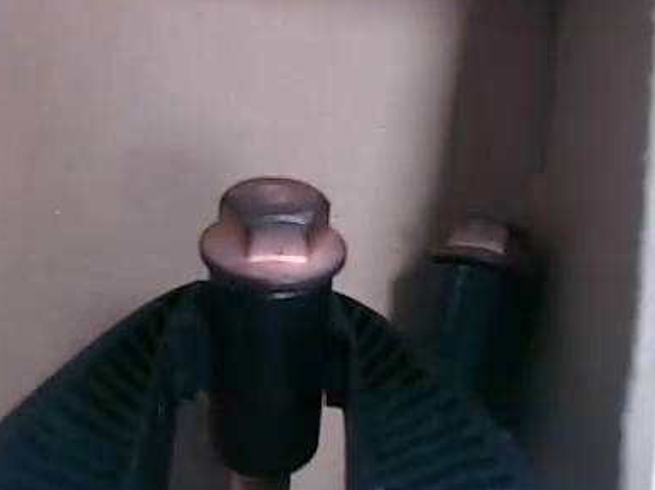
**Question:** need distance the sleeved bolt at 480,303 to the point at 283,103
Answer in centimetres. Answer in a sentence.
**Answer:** The distance is about 6.6 centimetres.

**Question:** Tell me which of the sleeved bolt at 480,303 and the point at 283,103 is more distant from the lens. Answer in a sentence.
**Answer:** That would be the point at 283,103.

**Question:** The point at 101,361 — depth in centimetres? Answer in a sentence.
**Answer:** The camera is 10.8 centimetres from the point at 101,361.

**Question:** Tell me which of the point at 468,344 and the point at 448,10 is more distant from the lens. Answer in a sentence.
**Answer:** The farther one is the point at 448,10.

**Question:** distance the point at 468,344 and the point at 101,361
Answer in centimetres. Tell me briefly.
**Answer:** 6.7 centimetres or so.

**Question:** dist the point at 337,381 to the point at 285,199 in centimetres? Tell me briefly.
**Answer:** ~3.1 centimetres

